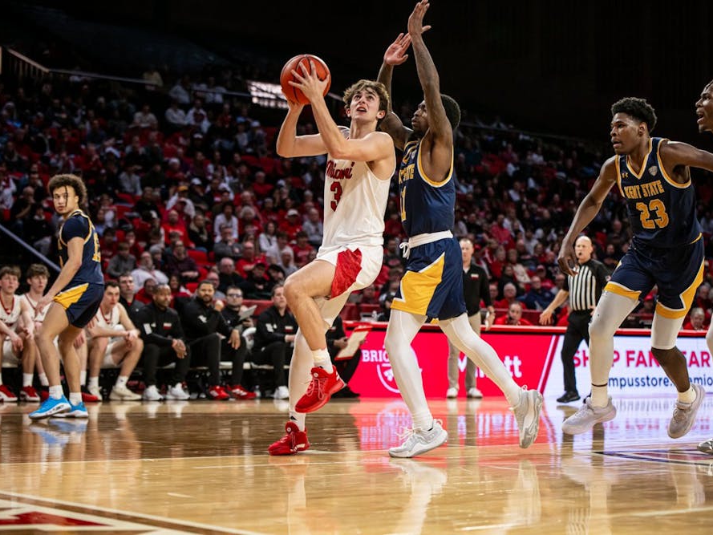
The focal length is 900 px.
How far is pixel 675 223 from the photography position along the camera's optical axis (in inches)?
226

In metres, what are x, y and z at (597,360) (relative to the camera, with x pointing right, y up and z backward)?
(1.62, -0.63, -6.05)

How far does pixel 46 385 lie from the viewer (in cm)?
1114

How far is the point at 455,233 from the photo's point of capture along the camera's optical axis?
19.2 meters

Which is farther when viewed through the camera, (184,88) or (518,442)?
(184,88)

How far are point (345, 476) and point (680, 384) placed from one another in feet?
9.54

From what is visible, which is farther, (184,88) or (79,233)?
(184,88)

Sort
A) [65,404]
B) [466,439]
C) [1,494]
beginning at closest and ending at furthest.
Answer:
[1,494]
[466,439]
[65,404]

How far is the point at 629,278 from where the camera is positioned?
593 centimetres

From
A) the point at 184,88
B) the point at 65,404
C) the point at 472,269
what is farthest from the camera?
the point at 184,88

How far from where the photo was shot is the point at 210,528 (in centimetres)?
288

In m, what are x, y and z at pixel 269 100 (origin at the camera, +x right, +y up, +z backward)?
(-2.22, 4.28, -23.19)

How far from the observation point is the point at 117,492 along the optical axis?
3.65 meters

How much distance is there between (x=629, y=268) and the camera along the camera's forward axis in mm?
5964

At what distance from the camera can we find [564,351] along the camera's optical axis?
470 inches

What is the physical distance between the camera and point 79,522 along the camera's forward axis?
297 cm

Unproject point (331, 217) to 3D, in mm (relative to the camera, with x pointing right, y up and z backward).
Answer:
(-150, 300, -5445)

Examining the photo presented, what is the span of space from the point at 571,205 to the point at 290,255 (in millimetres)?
10779

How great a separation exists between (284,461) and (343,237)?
1.35 meters

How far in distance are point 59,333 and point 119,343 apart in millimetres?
3397

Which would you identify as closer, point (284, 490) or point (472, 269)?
point (284, 490)

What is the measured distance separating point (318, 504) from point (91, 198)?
521 inches

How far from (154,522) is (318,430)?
4051mm
